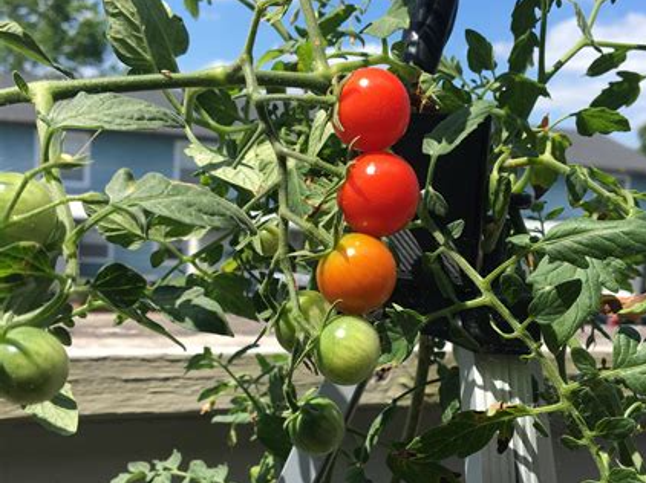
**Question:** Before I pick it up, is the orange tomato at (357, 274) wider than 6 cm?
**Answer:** no

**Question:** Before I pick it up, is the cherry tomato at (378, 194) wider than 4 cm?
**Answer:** no

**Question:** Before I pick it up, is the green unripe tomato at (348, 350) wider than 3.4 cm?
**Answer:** no

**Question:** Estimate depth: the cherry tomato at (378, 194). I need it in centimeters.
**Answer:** Maybe 42.4 cm.

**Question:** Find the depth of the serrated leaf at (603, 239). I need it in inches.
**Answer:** 17.3 in, roughly.

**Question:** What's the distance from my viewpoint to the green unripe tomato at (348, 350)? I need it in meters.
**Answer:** Looks like 0.416 m.

